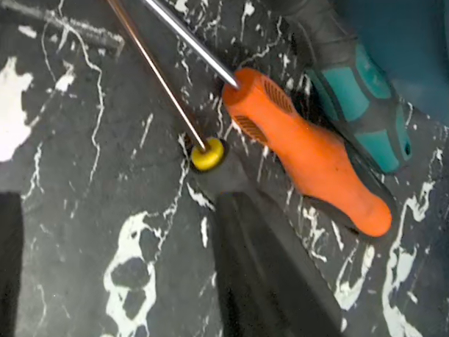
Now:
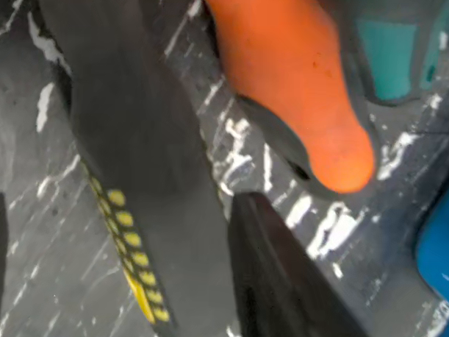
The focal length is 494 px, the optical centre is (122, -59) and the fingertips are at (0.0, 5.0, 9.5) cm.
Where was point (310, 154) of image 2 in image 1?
[352, 217]
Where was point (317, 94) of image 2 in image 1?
[343, 183]
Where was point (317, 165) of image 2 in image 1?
[358, 223]
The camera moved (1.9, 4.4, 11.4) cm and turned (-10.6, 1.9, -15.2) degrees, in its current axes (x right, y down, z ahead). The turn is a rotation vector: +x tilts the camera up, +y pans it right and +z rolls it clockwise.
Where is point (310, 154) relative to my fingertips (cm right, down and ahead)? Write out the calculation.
In image 1: (352, 217)
Lens distortion: small, but non-square pixels can throw off triangulation
Depth by eye ≈ 11.6 cm
Right of the camera ≈ 4.4 cm
Down from the camera ≈ 4.7 cm
From the fingertips = (right, down, depth) − fingertips = (4.4, 4.7, 11.6) − (0.0, 5.0, 9.5) = (4.4, -0.3, 2.1) cm
Would closing now pinch that exact spot? no
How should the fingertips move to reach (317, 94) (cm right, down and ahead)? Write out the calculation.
In image 1: (343, 183)
Lens distortion: small, but non-square pixels can throw off triangulation
Depth by eye ≈ 10.9 cm
Right of the camera ≈ 4.3 cm
Down from the camera ≈ 3.2 cm
From the fingertips = (right, down, depth) − fingertips = (4.3, 3.2, 10.9) − (0.0, 5.0, 9.5) = (4.3, -1.8, 1.4) cm
Would closing now pinch that exact spot? no
